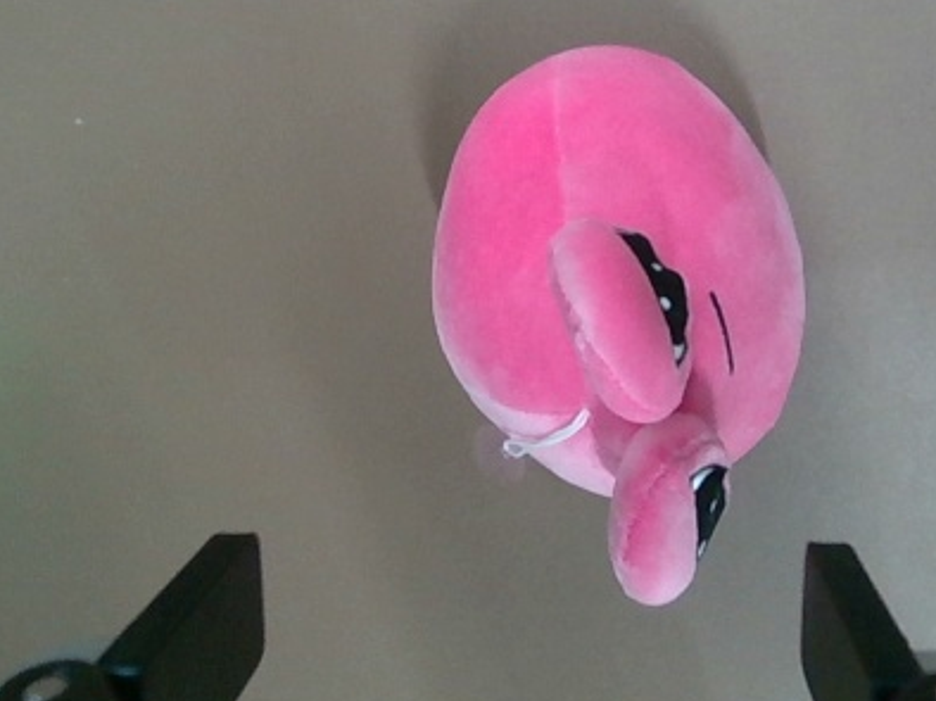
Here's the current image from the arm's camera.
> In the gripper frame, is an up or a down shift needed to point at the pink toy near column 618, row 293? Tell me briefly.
Move the gripper up.
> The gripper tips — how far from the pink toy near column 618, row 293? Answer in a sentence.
The pink toy near column 618, row 293 is located 0.113 m from the end effector's fingertips.
